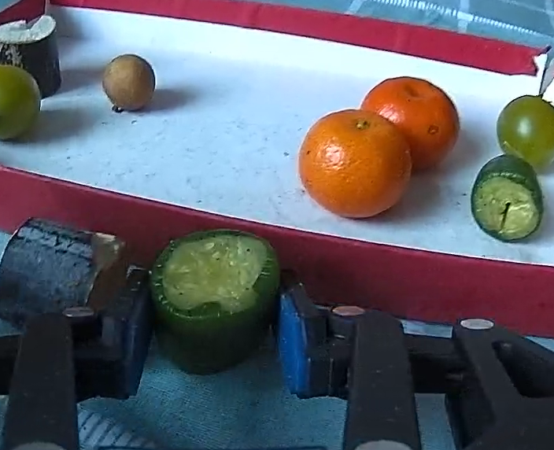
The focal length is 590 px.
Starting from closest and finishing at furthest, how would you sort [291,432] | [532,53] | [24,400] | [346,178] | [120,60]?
[24,400], [291,432], [346,178], [120,60], [532,53]

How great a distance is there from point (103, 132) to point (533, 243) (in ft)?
0.638

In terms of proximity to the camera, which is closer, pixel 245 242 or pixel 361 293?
pixel 245 242

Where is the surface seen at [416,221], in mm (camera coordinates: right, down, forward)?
(56, -1, 233)

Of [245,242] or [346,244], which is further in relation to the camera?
[346,244]

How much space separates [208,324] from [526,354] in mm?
66

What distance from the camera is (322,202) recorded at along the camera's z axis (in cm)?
22.1

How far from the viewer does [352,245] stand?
0.551 feet

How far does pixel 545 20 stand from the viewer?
1.568 ft

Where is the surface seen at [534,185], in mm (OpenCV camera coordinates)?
(101, -13, 214)

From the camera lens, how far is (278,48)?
1.069 ft

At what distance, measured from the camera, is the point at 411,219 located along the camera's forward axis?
0.234 m

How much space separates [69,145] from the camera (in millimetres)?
248

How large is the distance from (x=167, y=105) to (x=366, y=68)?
117 millimetres

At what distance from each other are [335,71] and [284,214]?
13.0cm

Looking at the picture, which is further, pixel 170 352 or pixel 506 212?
pixel 506 212

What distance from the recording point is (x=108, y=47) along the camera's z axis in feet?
1.079

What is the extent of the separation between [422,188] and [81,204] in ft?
0.472

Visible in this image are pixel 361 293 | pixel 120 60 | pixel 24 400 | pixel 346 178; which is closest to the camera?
pixel 24 400

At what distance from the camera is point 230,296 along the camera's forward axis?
127mm

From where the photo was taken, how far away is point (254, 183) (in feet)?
0.790

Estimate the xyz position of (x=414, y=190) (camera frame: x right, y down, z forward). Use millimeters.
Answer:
(59, -14, 249)

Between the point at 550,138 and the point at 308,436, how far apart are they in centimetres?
17.9
